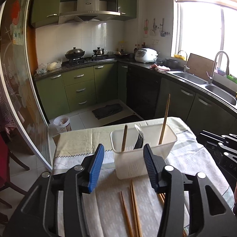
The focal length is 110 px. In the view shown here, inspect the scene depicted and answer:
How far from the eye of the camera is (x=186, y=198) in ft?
0.722

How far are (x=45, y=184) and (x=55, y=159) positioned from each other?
35.4 cm

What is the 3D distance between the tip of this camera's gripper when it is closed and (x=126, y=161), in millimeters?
107

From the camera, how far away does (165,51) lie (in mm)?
1360

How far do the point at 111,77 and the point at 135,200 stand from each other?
1713mm

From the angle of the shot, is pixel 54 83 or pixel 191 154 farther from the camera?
pixel 54 83

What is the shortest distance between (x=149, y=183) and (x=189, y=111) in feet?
2.680

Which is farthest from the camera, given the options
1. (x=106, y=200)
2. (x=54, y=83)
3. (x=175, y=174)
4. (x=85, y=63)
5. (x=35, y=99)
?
(x=85, y=63)

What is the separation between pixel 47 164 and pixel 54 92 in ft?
3.235

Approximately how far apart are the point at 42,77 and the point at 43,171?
114.8 cm

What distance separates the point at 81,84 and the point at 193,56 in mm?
1588

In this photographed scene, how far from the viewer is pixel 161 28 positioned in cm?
120.7

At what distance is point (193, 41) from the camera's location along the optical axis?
3.266 ft

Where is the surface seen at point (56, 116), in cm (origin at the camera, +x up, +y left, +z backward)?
(2.6, 98.7, -159.1)

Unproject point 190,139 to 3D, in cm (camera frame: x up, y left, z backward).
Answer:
(-9.2, -30.8, -40.8)

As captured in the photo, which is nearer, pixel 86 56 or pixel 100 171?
pixel 100 171

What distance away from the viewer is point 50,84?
4.173 ft

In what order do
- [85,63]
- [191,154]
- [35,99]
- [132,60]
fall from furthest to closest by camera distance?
[132,60]
[85,63]
[35,99]
[191,154]

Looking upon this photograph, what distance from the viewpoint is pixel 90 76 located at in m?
1.523

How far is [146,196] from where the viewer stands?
0.821 feet

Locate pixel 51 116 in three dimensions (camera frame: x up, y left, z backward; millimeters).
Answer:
(29, 1065, -1540)

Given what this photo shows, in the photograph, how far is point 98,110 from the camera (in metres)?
1.829

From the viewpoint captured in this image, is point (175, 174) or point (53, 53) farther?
point (53, 53)

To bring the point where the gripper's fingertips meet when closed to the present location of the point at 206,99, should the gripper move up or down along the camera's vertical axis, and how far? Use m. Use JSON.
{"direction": "up", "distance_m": 0.183}

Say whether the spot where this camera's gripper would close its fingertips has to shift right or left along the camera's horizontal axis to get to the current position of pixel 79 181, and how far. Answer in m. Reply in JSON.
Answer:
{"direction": "left", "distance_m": 0.035}

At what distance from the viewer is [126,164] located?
232 mm

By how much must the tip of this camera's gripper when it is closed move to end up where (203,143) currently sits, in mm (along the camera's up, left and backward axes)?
(-6, -135, -12)
